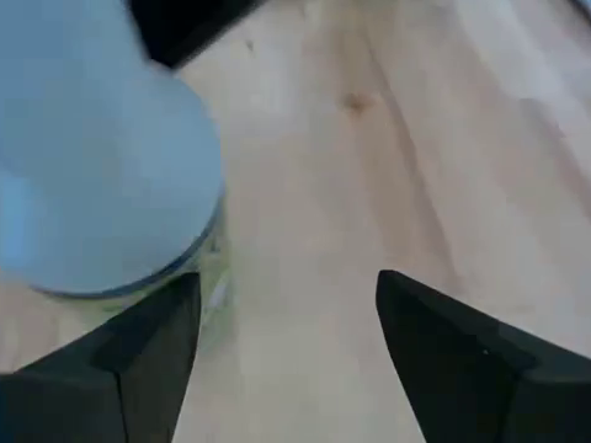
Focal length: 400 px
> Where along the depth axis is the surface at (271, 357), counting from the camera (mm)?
Looks like 199 millimetres.
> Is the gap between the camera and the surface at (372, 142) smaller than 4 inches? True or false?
False.
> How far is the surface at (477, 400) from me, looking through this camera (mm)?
About 71 millimetres from the camera.
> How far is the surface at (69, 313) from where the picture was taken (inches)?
7.8 inches from the camera.
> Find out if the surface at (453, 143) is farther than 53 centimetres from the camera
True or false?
False.
